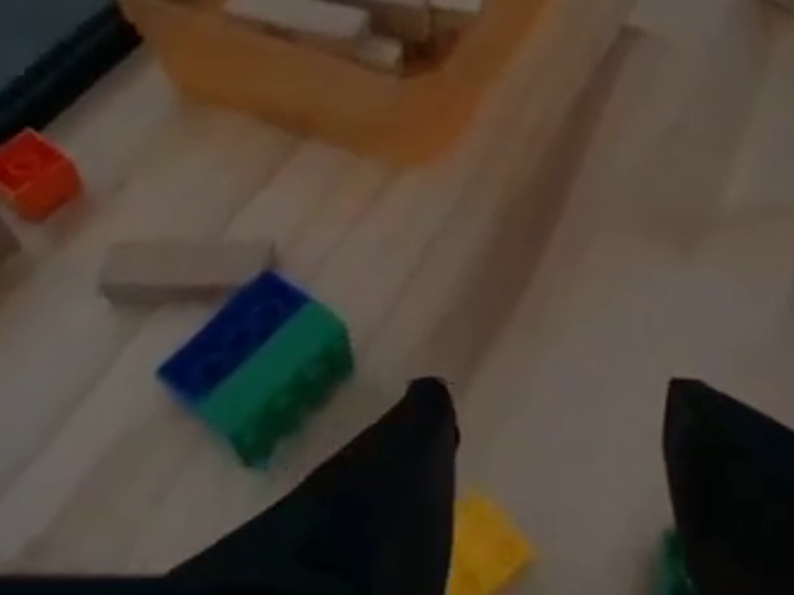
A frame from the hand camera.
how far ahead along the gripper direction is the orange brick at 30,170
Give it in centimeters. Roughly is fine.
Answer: 27 cm
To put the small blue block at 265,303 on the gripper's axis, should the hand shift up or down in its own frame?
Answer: down
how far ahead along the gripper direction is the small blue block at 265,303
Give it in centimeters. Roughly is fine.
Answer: 21 cm
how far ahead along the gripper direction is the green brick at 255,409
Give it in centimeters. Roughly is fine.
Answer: 16 cm
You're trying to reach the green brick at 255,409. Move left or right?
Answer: left
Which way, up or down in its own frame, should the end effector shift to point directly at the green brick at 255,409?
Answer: down
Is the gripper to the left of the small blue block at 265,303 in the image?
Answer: no
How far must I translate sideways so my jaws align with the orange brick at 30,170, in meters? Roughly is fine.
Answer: 0.23 m left
